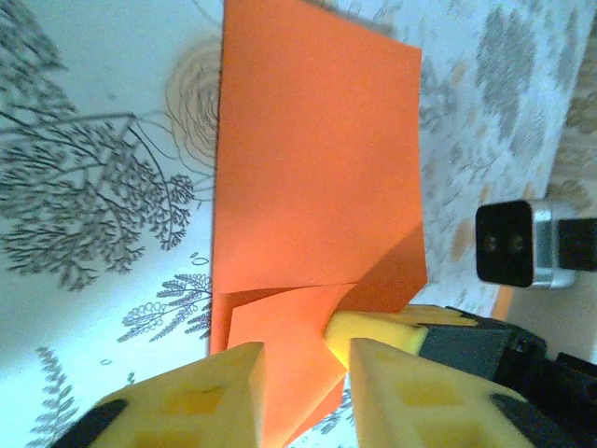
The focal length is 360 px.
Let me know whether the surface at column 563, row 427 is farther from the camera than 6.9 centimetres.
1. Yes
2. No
1
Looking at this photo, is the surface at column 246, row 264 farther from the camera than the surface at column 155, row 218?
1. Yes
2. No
1
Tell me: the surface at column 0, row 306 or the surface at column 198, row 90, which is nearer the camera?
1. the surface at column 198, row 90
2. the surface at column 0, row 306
2
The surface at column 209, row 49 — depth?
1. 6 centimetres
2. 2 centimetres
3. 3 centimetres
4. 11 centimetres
4
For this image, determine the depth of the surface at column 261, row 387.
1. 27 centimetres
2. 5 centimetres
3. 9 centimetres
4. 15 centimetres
3
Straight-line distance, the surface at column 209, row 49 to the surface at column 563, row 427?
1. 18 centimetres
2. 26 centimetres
1
